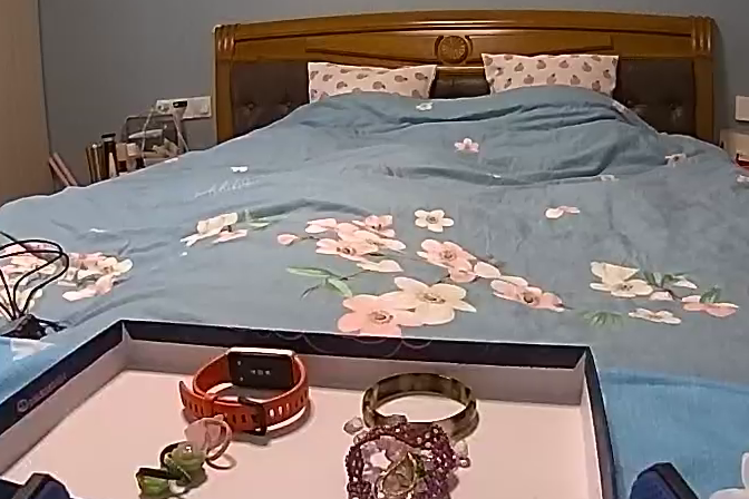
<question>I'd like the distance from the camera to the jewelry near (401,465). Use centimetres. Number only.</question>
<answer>30.7</answer>
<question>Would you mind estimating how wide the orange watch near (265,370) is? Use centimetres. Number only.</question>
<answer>7.2</answer>
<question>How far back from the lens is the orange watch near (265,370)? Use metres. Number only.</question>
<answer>0.400</answer>
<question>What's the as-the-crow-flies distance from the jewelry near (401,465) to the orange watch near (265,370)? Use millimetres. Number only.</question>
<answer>122</answer>
